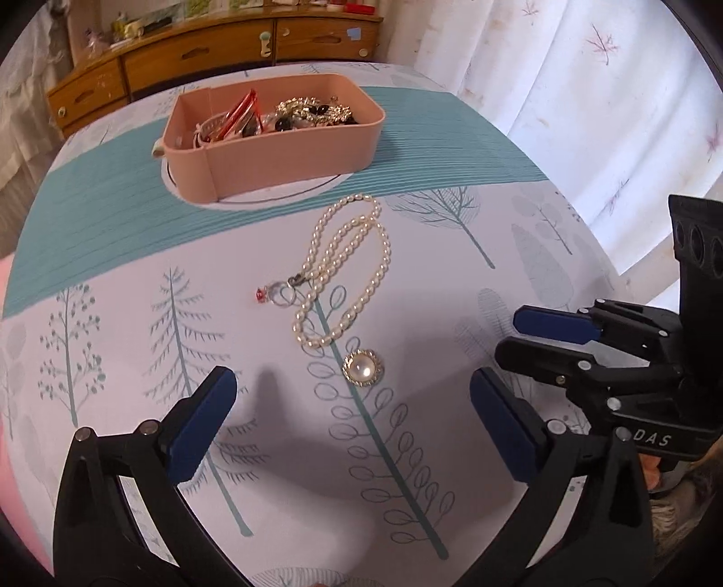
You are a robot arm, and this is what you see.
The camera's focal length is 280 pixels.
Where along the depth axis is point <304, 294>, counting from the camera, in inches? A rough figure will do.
The depth is 6 in.
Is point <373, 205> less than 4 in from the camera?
No.
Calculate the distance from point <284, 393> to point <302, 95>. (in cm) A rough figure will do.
Looks like 28 cm.
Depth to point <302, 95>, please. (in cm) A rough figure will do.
24 cm from the camera.
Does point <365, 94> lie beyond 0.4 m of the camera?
No.
